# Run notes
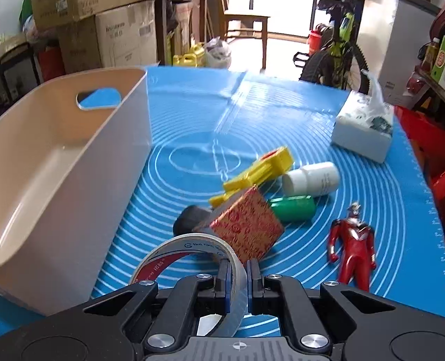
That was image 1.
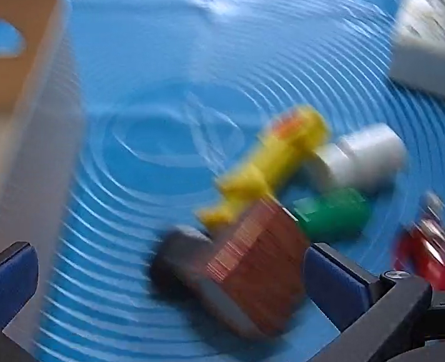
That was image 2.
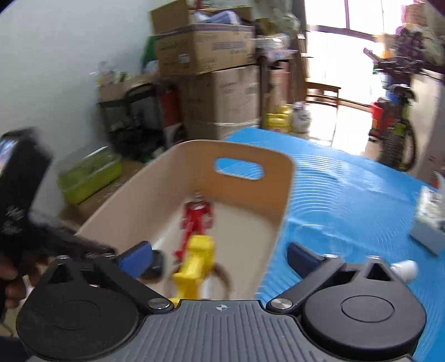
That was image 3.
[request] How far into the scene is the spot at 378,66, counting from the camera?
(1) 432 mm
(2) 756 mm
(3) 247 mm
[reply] 2
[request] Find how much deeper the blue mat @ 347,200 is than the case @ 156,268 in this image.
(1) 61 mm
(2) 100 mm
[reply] 2
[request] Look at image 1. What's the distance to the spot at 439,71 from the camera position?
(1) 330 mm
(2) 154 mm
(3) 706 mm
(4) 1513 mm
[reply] 3
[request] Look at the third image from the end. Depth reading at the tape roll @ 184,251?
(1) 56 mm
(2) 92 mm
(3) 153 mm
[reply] 3
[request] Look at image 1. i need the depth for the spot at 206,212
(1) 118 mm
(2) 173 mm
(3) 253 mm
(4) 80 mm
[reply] 3
